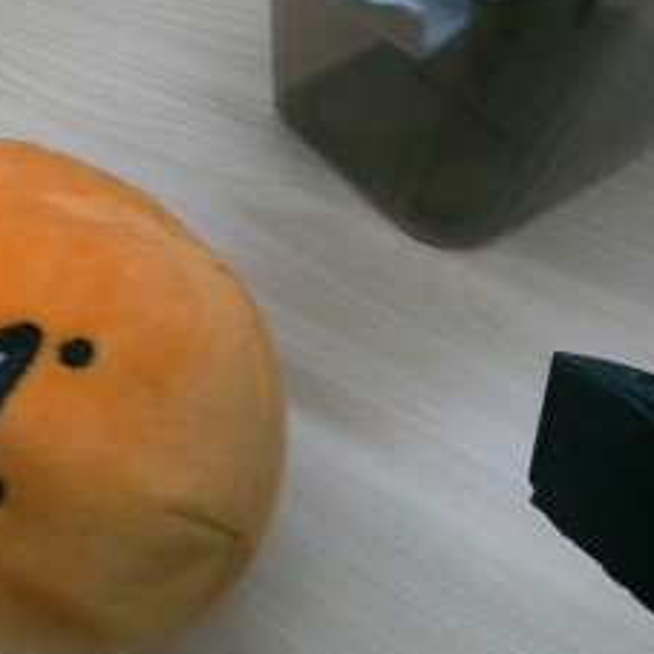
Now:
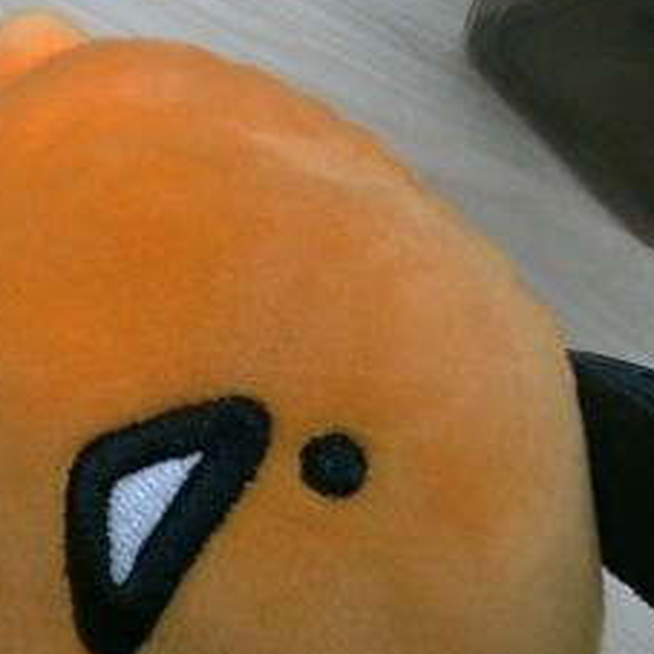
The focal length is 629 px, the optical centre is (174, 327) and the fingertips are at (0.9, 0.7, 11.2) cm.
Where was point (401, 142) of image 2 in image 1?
[227, 188]
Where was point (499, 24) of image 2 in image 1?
[303, 89]
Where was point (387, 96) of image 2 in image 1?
[216, 154]
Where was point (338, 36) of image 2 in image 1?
[178, 113]
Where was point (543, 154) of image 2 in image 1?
[340, 183]
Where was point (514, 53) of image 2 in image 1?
[315, 111]
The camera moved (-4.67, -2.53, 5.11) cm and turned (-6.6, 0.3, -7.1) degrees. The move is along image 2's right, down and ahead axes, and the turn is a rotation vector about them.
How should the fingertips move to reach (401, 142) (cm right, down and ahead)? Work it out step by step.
In image 1: (227, 188)
Lens distortion: small
With the camera's turn undone = (227, 188) rotated by (6.6, -0.3, 7.1) degrees = (247, 118)
Parallax in x = 247 - 401 = -154 px
Pixels from centre = 247 - 174 = 73 px
Depth = (focal length × move right - pixels from centre × move ahead) / parallax = (629 × (-4.67) - 73 × 5.11) / (-154) = (-2937.43 - 373.03) / (-154) = -3310.46 / (-154) = 21.5 cm
Right of the camera = (x - centre x) × depth / focal length = (401 - 174) × 21.5 / 629 = 7.8 cm
Down from the camera = (y - centre y) × depth / focal length = (142 - 327) × 21.5 / 629 = -6.3 cm
Offset = (right, down, depth) - fingertips = (7.8, -6.3, 21.5) - (0.9, 0.7, 11.2) = (6.9, -7.0, 10.3) cm
Between the fingers? no
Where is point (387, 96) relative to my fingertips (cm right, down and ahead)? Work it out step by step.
In image 1: (216, 154)
Lens distortion: small
With the camera's turn undone = (216, 154) rotated by (6.6, -0.3, 7.1) degrees = (241, 80)
Parallax in x = 241 - 387 = -146 px
Pixels from centre = 241 - 174 = 67 px
Depth = (focal length × move right - pixels from centre × move ahead) / parallax = (629 × (-4.67) - 67 × 5.11) / (-146) = (-2937.43 - 342.37) / (-146) = -3279.8 / (-146) = 22.5 cm
Right of the camera = (x - centre x) × depth / focal length = (387 - 174) × 22.5 / 629 = 7.6 cm
Down from the camera = (y - centre y) × depth / focal length = (96 - 327) × 22.5 / 629 = -8.3 cm
Offset = (right, down, depth) - fingertips = (7.6, -8.3, 22.5) - (0.9, 0.7, 11.2) = (6.7, -9.0, 11.3) cm
Between the fingers? no
